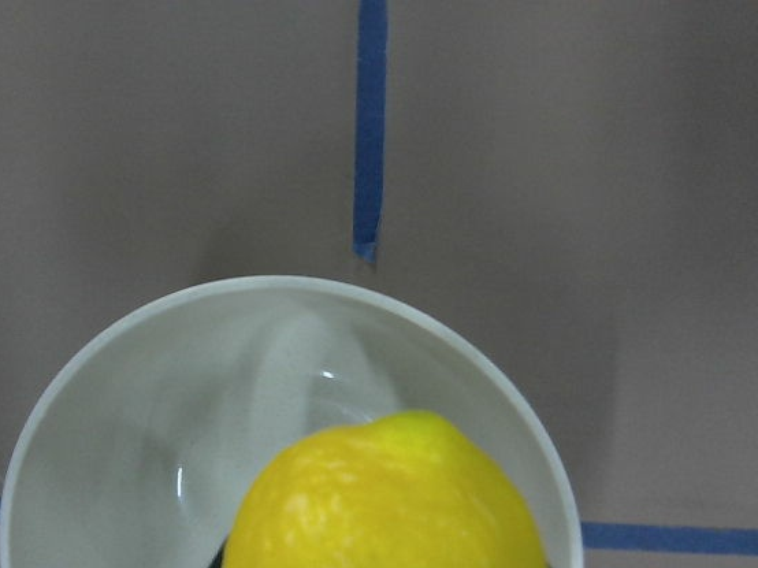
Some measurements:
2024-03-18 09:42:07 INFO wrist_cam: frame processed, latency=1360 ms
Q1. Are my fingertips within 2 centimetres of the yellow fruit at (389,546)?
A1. Nope

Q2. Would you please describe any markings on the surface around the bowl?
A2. The surface is plain apart from straight strips of tape stuck onto it.

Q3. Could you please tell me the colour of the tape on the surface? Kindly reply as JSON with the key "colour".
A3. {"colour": "blue"}

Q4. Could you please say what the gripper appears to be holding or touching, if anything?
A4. No gripper fingers are clearly visible, but a rounded yellow object is close to the camera at the bottom of the view, and it may be held.

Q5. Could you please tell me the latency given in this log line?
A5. 1360 ms

